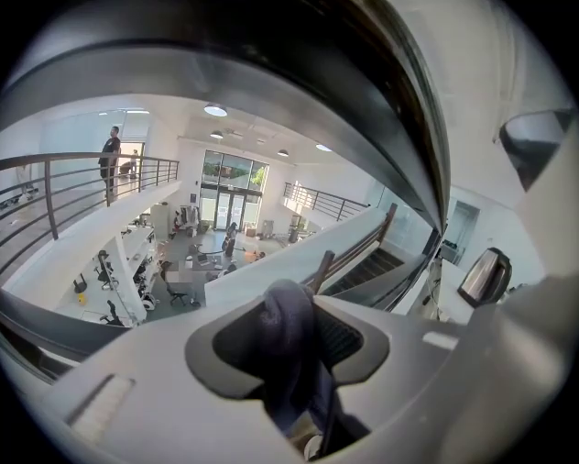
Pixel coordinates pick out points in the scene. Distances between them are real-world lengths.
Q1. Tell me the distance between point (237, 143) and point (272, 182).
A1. approx. 2.64 m

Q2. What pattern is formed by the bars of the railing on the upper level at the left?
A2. Parallel horizontal lines

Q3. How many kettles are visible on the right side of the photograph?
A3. There is one kettle visible.

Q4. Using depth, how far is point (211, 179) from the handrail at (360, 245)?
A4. approx. 6.66 m

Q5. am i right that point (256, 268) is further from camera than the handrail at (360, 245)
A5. nope

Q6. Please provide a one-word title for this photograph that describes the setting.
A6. Interior

